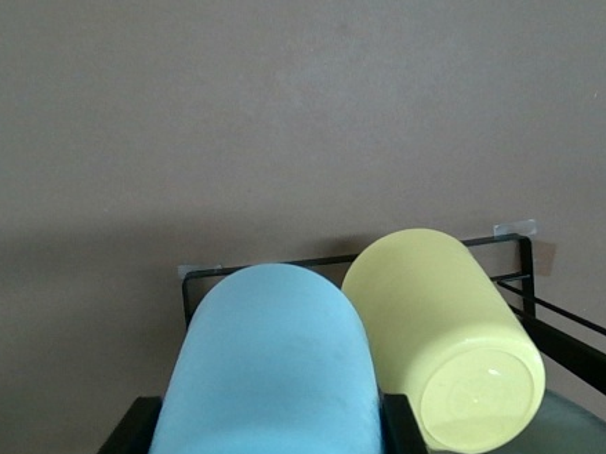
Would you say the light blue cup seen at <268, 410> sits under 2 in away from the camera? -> no
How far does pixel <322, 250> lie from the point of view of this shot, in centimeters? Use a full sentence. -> Looking through the camera, pixel <322, 250> is about 35.1 cm away.
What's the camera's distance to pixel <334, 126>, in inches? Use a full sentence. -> Pixel <334, 126> has a depth from the camera of 13.4 in.
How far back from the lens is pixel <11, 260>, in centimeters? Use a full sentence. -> From the lens, pixel <11, 260> is about 32.5 cm away.
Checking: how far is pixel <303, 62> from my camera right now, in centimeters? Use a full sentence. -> The distance between the lens and pixel <303, 62> is 33.2 cm.
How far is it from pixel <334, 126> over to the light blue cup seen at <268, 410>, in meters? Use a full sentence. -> The distance from pixel <334, 126> to the light blue cup seen at <268, 410> is 0.251 m.
